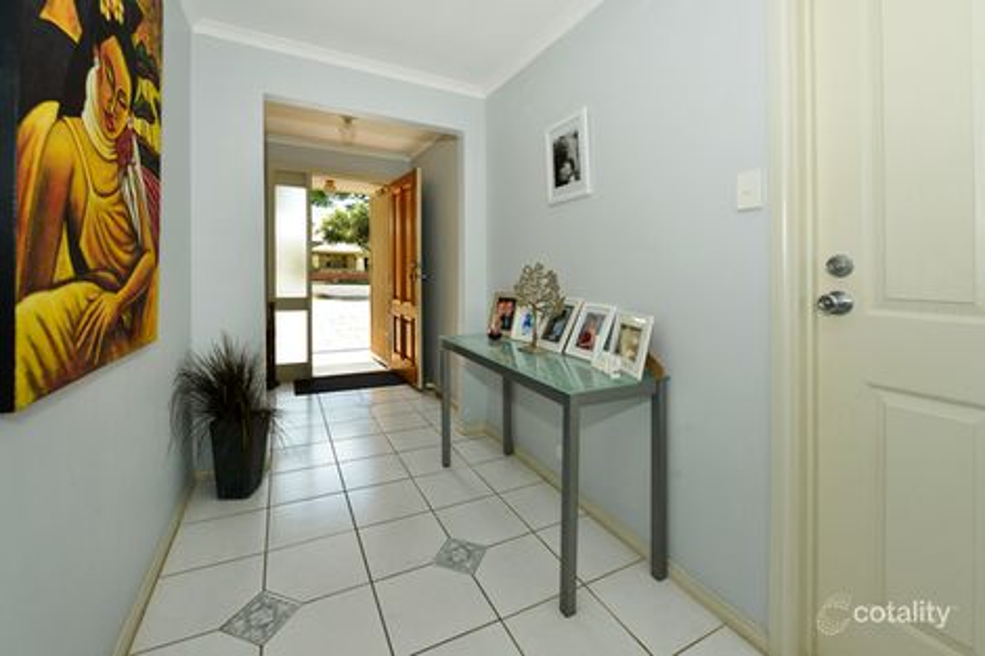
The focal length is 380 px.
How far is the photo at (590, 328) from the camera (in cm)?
178.3
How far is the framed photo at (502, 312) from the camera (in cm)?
232.6
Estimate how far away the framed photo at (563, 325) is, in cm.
195.0
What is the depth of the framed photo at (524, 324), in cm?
219.9
